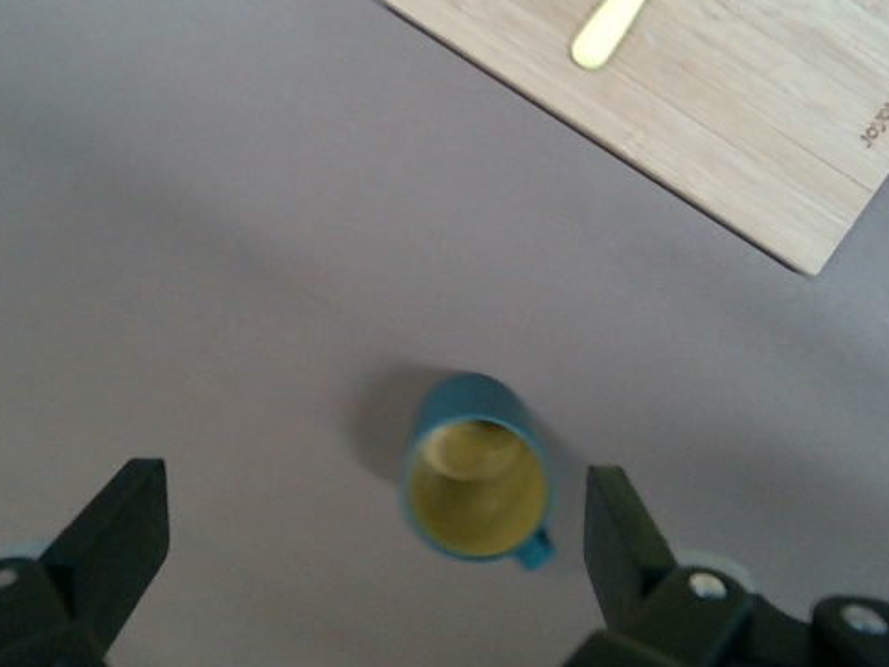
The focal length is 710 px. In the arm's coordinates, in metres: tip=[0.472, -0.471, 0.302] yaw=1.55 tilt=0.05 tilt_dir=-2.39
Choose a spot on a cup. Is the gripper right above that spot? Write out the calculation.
Cup: at (476, 482)
Where the gripper would land: (424, 303)
Gap right in the image: about 0.032 m
Gap up in the image: about -0.114 m
Image right, in the arm's axes = (cos(yaw), sin(yaw)) = (cos(1.55), sin(1.55)) = (0.021, 1.000)
Image up, in the arm's axes = (-sin(yaw), cos(yaw)) = (-1.000, 0.021)
Move = gap right * image right + gap up * image up = 0.032 * (0.021, 1.000) + (-0.114) * (-1.000, 0.021) = (0.115, 0.030) m
New position = tip + move = (0.472, -0.471) + (0.115, 0.030) = (0.587, -0.441) m
Distance to move = sqrt(0.115^2 + 0.030^2) = 0.119 m
Lined up (within 0.02 m)? 0.119 >= 0.02, so no
